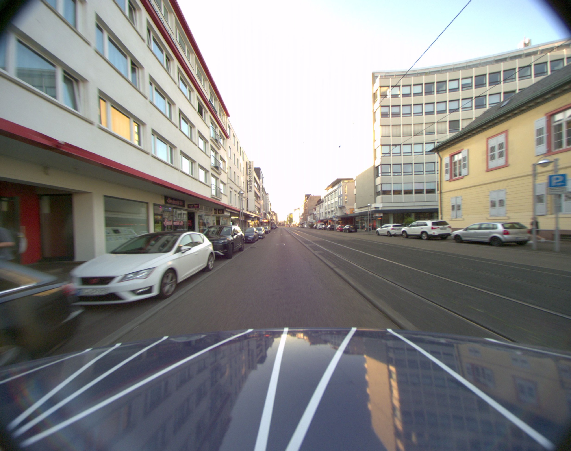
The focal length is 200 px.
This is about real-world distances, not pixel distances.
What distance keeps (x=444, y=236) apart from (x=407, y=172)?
912 inches

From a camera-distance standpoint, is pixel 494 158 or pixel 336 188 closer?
pixel 494 158

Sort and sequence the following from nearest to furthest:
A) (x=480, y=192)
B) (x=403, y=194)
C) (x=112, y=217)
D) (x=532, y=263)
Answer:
(x=532, y=263) < (x=112, y=217) < (x=480, y=192) < (x=403, y=194)

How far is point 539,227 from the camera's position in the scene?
12046 millimetres

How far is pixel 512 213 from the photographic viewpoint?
14209 mm

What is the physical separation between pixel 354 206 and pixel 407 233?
115 ft

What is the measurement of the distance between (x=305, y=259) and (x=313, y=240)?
32.8ft

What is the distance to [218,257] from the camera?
29.1ft

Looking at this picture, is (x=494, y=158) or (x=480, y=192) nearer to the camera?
(x=494, y=158)

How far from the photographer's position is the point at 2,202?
6.26 m

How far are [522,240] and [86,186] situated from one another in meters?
20.6

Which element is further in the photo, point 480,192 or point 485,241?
point 480,192

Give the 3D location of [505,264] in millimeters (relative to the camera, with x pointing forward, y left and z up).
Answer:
(7554, -8238, -1387)

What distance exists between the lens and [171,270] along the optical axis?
4.57 meters

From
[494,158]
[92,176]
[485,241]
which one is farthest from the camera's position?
[494,158]

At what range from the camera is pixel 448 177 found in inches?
765

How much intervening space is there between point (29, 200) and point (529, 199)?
25677 millimetres

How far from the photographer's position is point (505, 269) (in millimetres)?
6360

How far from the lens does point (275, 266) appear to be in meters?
8.25

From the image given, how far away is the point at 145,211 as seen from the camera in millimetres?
10058

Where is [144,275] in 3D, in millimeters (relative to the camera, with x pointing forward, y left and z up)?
(3936, 2784, -944)

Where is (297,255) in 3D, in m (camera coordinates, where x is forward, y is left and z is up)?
(10.80, -0.58, -1.49)

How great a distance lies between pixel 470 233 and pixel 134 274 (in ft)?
58.3
